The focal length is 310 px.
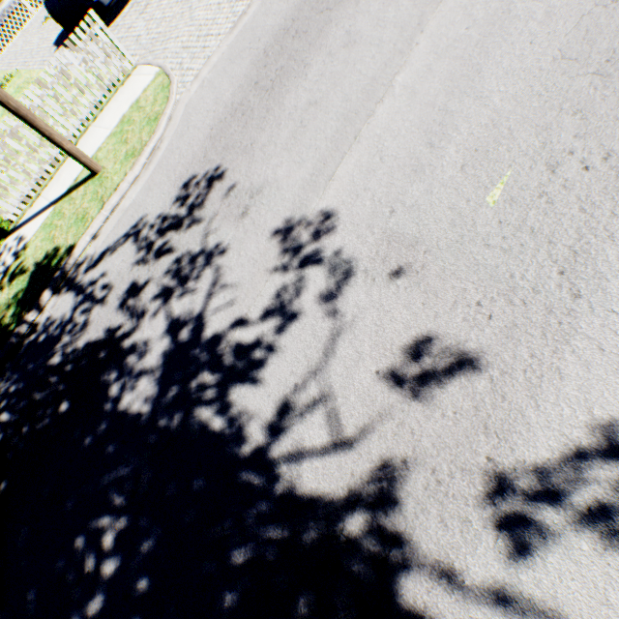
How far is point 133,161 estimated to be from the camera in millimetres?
6418

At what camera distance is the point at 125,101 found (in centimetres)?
774

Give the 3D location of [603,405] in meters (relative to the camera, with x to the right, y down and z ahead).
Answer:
(2.22, 0.73, 2.34)

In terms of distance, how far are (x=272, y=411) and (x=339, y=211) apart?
101 inches

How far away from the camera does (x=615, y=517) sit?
211 centimetres

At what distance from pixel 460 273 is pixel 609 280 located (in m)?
1.13

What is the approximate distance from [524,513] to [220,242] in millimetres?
4527

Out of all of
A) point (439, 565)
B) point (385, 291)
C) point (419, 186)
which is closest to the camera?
point (439, 565)

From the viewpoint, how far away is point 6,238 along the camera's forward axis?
7.58 meters

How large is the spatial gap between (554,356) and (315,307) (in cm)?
225

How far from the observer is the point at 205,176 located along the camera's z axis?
5.40 metres

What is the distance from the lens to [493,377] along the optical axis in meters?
2.67

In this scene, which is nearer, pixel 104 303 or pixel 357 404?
pixel 357 404

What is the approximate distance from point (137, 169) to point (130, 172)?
6.7 inches

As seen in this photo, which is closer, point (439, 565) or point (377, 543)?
point (439, 565)

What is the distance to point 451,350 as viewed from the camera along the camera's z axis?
2877 mm

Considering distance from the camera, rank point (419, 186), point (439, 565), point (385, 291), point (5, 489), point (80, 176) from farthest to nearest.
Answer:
point (80, 176) > point (5, 489) > point (419, 186) > point (385, 291) > point (439, 565)

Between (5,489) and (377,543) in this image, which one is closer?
(377,543)

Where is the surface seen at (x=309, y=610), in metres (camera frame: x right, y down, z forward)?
(0.00, 2.52, 2.58)

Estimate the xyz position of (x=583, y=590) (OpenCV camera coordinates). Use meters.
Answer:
(1.82, 1.86, 2.05)

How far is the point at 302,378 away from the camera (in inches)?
132

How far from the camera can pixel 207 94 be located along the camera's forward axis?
6.38 meters

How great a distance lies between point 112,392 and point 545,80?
668 centimetres
